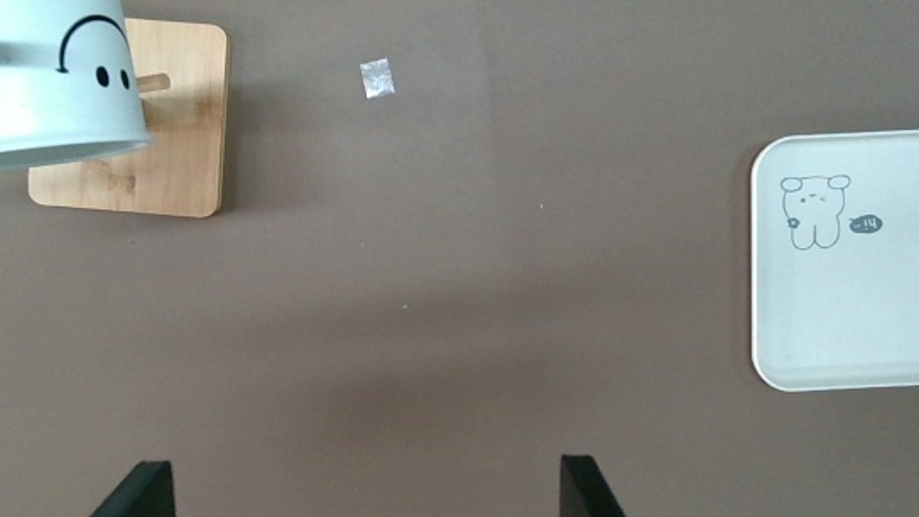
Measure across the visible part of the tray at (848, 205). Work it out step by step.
True size ≈ 21.9 cm
Edges: (849, 134), (849, 387)
Apparent size = 387 - 134 = 253 px
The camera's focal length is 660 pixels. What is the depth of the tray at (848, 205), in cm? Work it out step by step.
Distance = focal length × true size / apparent size = 660 × 21.9 / 253 = 57.1 cm
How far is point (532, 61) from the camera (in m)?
0.550
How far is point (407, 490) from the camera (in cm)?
58.0
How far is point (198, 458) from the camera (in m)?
0.579
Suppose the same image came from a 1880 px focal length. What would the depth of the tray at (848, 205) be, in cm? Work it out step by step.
Distance = focal length × true size / apparent size = 1880 × 21.9 / 253 = 162.7 cm
